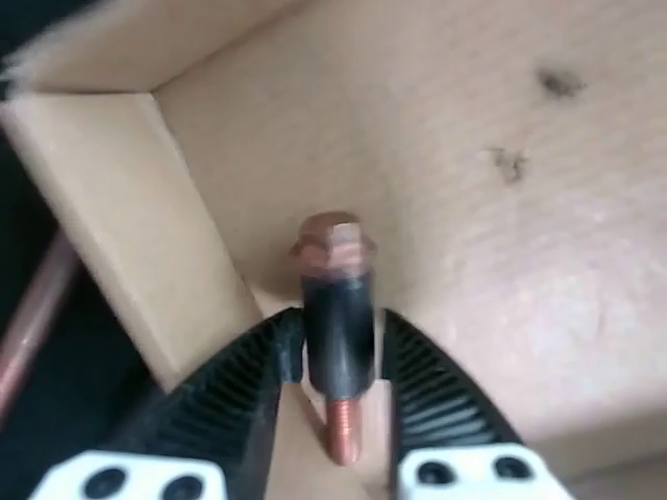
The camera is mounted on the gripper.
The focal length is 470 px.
> What's the range from the camera to the bolt near (334, 243)?
115 mm
> For this image, determine the depth of point (403, 24).
133 mm
> What's the camera depth reading for the cardboard box near (500, 261)?
153 mm
> How far back from the lens is point (449, 251)?
152 mm
> Point (211, 368) is how far from the camera?
102 mm
